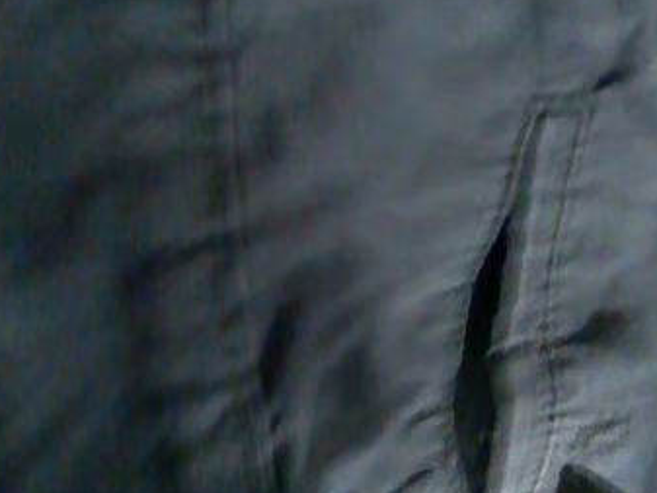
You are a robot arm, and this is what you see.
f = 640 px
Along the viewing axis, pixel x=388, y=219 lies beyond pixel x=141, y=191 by 2.8 centimetres.
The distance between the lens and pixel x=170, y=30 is 9.7 centimetres.
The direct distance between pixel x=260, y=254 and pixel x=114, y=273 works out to 2.5 centimetres.
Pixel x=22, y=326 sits 8.8 centimetres from the camera.
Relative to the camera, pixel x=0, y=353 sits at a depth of 8.6 centimetres.
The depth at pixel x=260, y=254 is 10.9 centimetres.
